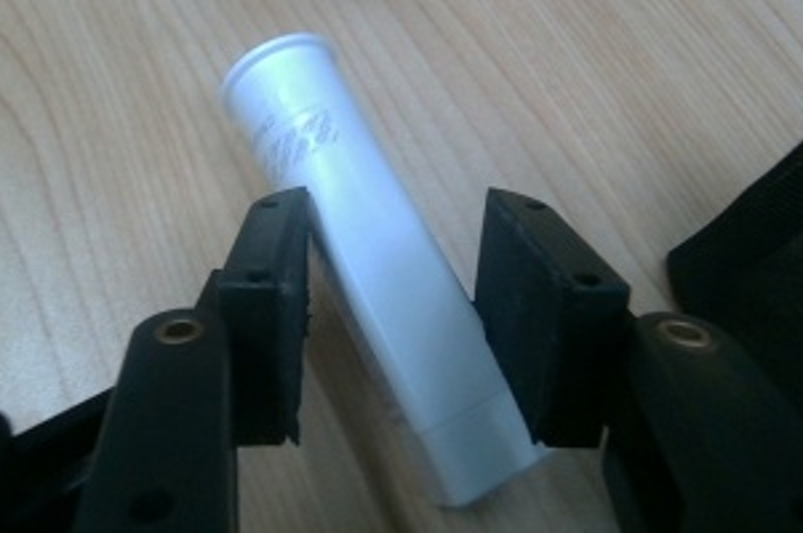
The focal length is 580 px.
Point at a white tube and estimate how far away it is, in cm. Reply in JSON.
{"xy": [286, 94], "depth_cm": 11.2}
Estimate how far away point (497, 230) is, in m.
0.09
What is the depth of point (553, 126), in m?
0.14
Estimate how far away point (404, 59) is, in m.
0.15
